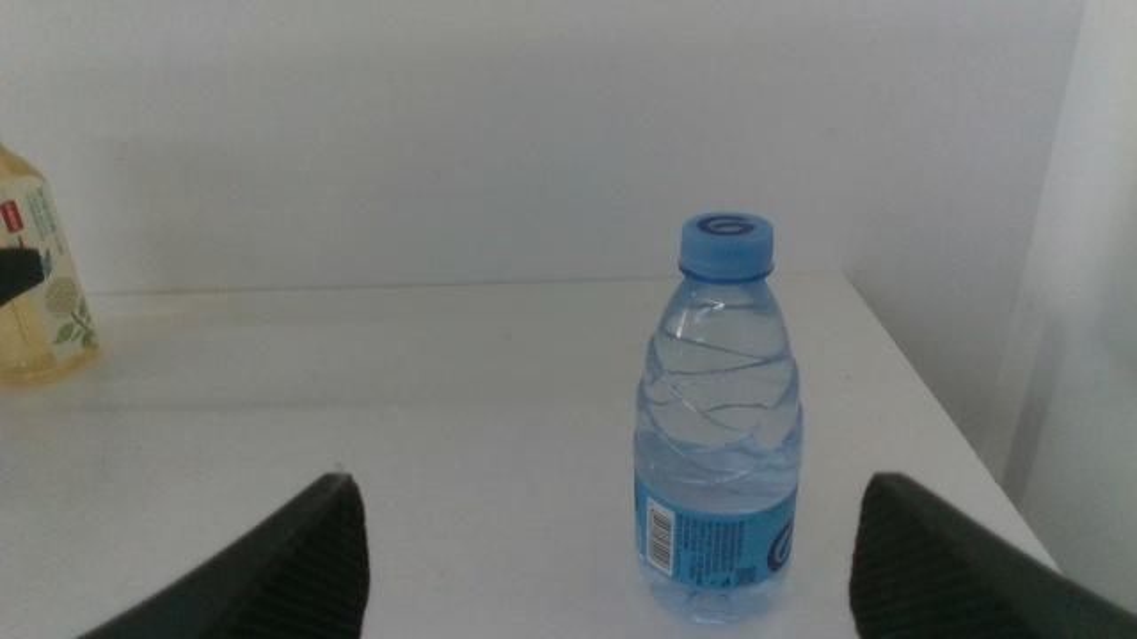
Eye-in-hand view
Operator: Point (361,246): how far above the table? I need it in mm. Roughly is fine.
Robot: Approximately 33 mm.
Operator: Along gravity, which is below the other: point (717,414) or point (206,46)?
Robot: Point (717,414).
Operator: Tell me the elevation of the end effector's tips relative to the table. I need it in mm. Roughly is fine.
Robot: Approximately 173 mm.
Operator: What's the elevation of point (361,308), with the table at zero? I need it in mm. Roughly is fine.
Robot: Approximately 0 mm.
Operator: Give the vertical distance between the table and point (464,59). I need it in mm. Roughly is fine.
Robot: Approximately 174 mm.
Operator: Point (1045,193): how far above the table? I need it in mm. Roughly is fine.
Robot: Approximately 69 mm.
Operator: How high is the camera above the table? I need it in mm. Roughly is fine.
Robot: Approximately 253 mm.
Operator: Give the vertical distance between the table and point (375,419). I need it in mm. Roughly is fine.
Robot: Approximately 0 mm.
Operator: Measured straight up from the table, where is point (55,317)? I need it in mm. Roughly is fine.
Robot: Approximately 38 mm.
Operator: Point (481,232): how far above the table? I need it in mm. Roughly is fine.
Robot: Approximately 43 mm.
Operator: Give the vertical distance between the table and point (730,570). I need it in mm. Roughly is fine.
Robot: Approximately 36 mm.
